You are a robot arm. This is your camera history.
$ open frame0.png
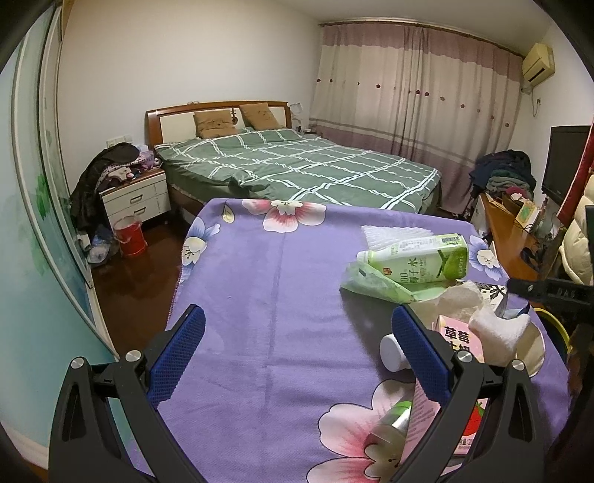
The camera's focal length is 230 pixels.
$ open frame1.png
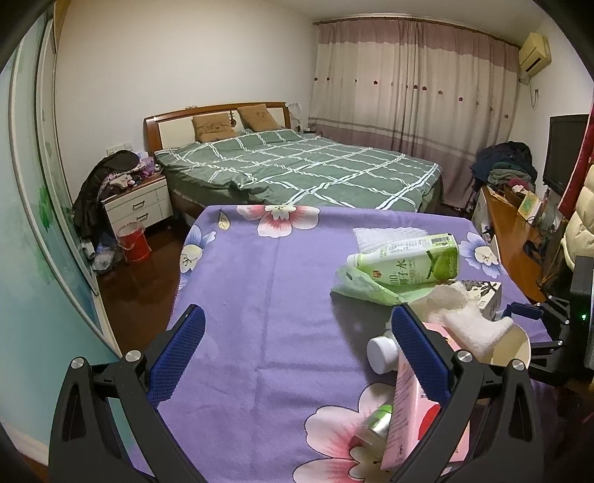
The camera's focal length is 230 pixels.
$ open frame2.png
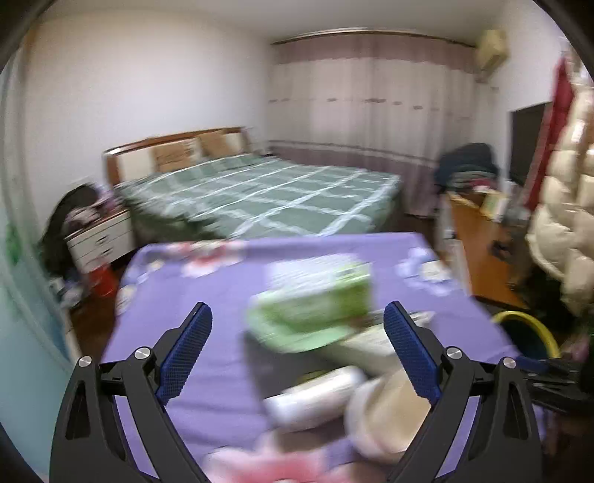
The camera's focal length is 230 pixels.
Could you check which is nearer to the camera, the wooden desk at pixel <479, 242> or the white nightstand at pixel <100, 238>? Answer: The wooden desk.
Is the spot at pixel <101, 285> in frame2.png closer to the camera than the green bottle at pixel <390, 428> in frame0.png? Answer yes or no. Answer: No.
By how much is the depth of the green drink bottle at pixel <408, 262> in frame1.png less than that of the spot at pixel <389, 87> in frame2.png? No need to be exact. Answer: 6 feet.
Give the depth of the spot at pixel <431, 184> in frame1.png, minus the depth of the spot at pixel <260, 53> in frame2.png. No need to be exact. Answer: -4 feet.
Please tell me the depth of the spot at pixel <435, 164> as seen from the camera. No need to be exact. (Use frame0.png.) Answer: 8 feet.
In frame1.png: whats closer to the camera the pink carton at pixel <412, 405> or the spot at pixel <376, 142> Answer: The pink carton at pixel <412, 405>.
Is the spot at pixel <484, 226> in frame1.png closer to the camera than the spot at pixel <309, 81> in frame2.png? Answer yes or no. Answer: Yes.
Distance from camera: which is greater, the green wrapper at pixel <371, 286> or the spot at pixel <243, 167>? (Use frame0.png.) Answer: The spot at pixel <243, 167>.
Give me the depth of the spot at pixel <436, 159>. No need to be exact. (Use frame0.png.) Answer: 8 feet.
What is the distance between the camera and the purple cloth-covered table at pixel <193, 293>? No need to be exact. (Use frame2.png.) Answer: 1 foot.
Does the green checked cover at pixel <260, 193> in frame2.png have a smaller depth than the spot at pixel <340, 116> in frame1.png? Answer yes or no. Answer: Yes.
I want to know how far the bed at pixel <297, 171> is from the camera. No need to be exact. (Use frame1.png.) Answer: 4 feet.
